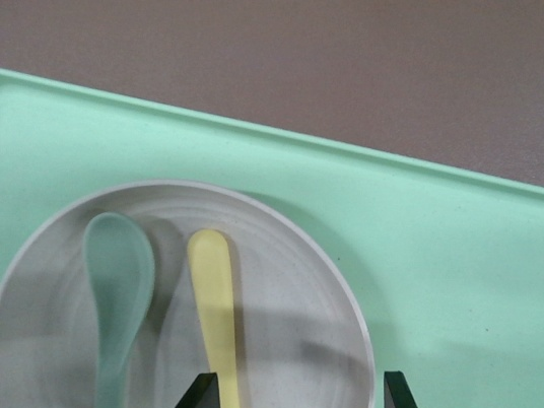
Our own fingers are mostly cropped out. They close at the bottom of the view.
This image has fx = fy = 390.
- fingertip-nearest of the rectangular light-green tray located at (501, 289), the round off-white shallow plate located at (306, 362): the round off-white shallow plate
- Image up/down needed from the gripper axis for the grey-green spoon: up
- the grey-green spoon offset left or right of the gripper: 9.4 centimetres left
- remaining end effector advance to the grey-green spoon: 4.1 centimetres
